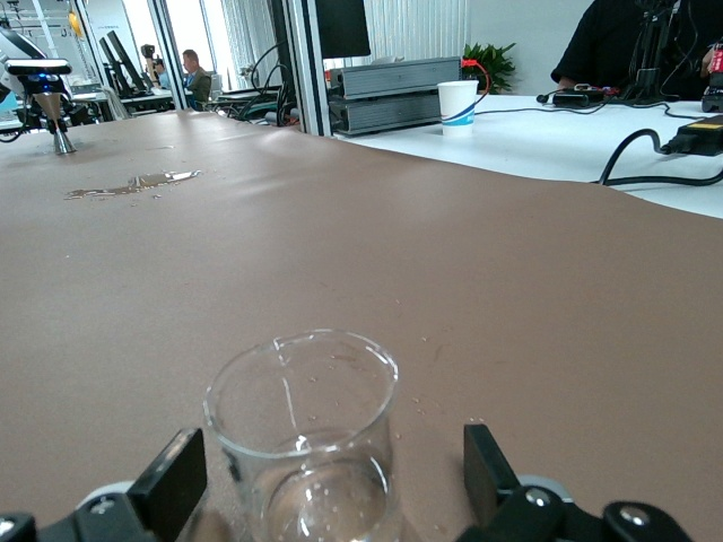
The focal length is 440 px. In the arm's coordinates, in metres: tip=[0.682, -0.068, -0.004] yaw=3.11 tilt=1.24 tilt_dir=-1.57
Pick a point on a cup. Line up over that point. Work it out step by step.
Cup: at (297, 409)
Going straight down, the gripper lands at: (336, 442)
Gap right in the image ~ -0.018 m
Gap up in the image ~ 0.021 m
Image right, in the arm's axes = (cos(yaw), sin(yaw)) = (cos(3.11), sin(3.11)) = (-1.000, 0.032)
Image up, in the arm's axes = (-sin(yaw), cos(yaw)) = (-0.032, -1.000)
Move = gap right * image right + gap up * image up = -0.018 * (-1.000, 0.032) + 0.021 * (-0.032, -1.000) = (0.017, -0.022) m
Goal = tip + move = (0.682, -0.068) + (0.017, -0.022) = (0.699, -0.090) m
Length of the move = sqrt(0.017**2 + (-0.022)**2) = 0.028 m
Lined up before moving (within 0.02 m)? 0.028 >= 0.02, so no
